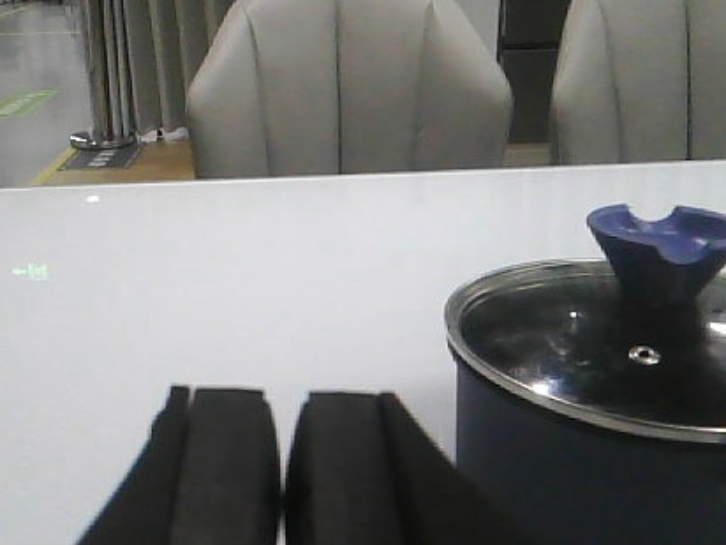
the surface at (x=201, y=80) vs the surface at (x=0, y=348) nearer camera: the surface at (x=0, y=348)
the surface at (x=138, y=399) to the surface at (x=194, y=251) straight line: 23.5 centimetres
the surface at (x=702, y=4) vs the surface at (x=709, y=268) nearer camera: the surface at (x=709, y=268)
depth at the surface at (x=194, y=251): 72.4 centimetres
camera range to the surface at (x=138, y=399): 50.8 centimetres
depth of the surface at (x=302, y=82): 122.9 centimetres
